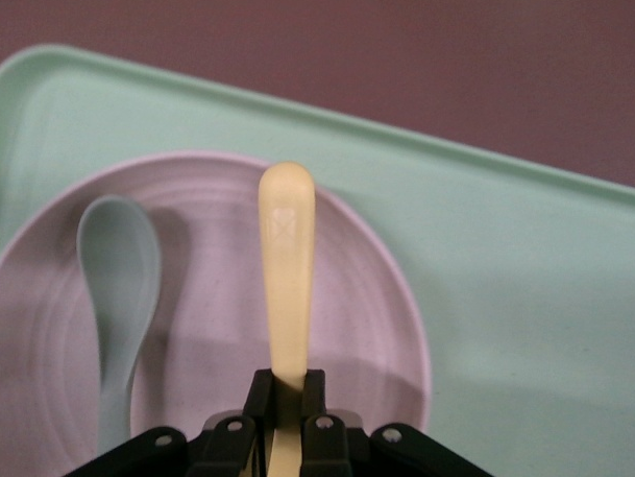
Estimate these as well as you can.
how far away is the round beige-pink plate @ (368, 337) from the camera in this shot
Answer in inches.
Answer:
Around 7.5in.
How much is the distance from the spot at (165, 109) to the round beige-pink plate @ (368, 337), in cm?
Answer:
About 14.7cm apart.
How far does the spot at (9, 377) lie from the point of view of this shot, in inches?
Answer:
I'd say 7.0in.
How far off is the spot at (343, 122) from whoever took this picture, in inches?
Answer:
Close to 7.5in.
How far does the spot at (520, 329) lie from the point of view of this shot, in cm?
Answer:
The depth is 19.2cm.
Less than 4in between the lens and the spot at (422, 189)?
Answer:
No
